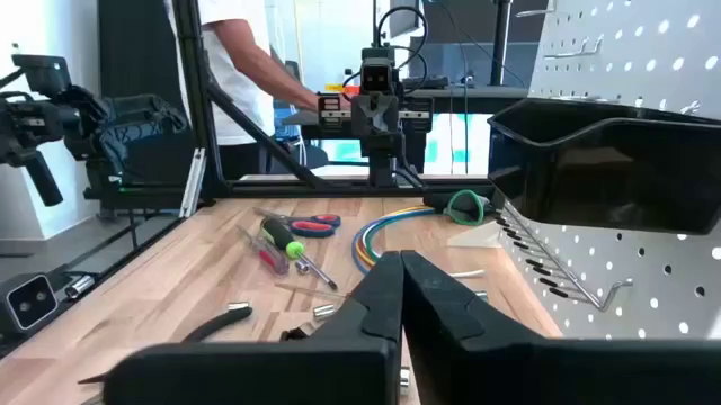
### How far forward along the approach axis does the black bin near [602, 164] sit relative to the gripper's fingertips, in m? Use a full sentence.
Looking down the gripper's axis, the fingertips are behind the black bin near [602, 164] by 0.076 meters.

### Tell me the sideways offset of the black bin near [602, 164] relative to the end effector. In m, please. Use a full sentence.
For the fingers to line up with the black bin near [602, 164], the hand should shift 0.104 meters to the right.

